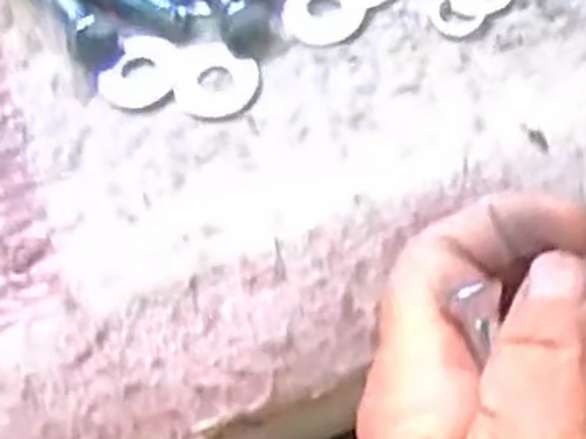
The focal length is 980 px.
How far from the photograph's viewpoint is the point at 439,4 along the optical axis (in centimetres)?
26.3

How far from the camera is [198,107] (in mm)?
255

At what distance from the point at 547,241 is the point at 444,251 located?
0.072ft

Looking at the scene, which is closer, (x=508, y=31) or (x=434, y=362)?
(x=434, y=362)

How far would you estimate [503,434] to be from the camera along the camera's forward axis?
0.562 ft

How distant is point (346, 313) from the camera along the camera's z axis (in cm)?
22.6

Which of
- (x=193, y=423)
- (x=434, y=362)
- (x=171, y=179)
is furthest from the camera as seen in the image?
(x=171, y=179)

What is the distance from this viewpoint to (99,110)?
259 millimetres

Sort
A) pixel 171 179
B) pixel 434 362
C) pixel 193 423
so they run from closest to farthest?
pixel 434 362
pixel 193 423
pixel 171 179

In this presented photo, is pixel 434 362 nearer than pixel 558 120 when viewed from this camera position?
Yes

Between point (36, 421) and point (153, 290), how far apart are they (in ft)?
0.127

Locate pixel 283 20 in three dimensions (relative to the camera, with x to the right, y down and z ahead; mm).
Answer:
(-2, -52, 264)

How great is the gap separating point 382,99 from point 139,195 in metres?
0.065

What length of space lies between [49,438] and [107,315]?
0.030 metres

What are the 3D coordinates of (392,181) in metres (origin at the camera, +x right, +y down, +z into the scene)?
(0.024, -0.009, 0.234)

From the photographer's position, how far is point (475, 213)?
0.212 metres

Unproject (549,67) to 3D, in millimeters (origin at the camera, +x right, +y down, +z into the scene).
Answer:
(66, -39, 251)

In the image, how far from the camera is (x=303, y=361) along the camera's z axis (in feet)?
0.739

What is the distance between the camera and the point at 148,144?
0.832ft

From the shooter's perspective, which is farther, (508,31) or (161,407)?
(508,31)

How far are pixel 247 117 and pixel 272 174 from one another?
1.9cm

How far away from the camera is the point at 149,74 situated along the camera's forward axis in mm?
261
